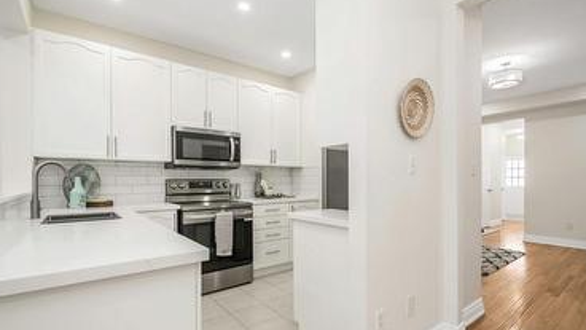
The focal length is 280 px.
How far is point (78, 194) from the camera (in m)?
2.433
